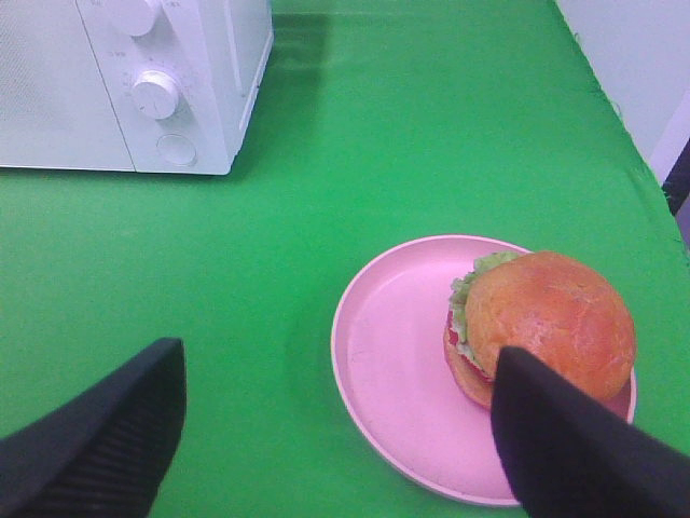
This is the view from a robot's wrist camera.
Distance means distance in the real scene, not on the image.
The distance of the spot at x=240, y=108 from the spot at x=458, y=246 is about 26.6 centimeters.
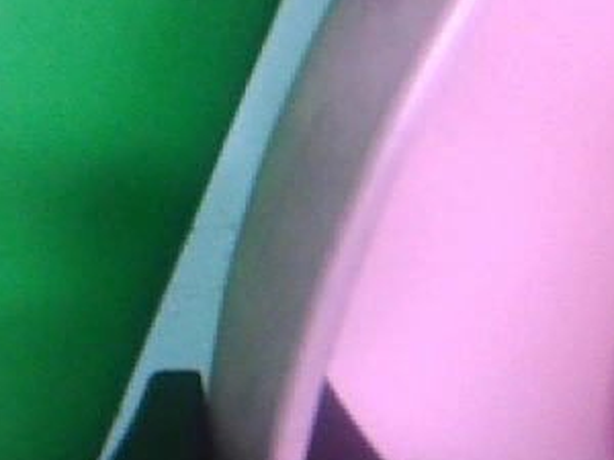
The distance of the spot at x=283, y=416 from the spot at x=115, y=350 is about 11.0 centimeters.
